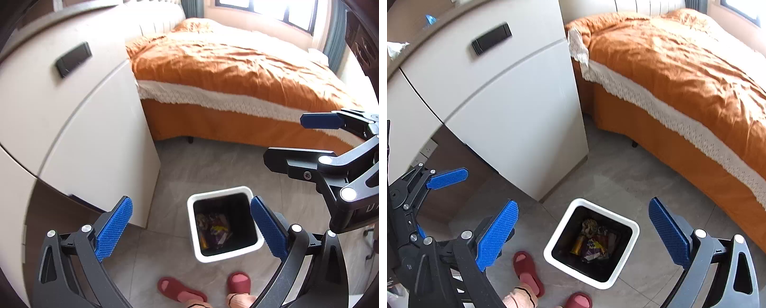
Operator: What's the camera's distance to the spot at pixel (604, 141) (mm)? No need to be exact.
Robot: 868 millimetres
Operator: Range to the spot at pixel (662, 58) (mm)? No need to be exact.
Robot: 376 millimetres
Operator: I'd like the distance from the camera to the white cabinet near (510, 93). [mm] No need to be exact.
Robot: 306 millimetres
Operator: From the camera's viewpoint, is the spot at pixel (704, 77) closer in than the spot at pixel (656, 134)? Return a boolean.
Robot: true
